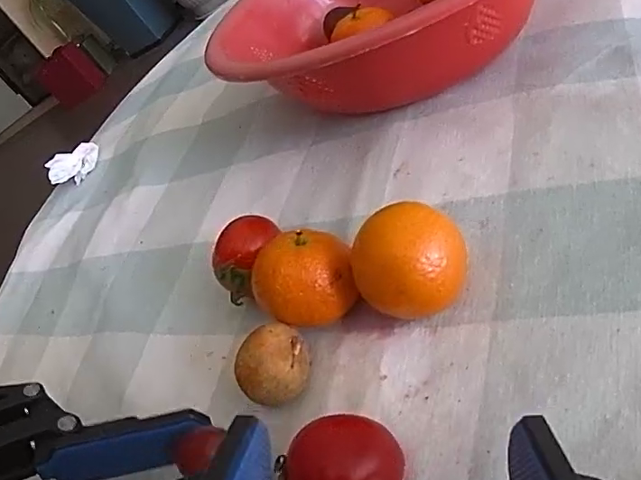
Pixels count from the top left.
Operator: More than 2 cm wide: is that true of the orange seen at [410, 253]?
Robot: yes
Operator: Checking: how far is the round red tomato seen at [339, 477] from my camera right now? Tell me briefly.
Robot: Approximately 13.7 cm.
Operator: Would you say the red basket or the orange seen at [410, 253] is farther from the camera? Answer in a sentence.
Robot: It would be the red basket.
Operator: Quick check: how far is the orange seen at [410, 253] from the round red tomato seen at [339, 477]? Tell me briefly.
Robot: Roughly 6.7 cm in a straight line.
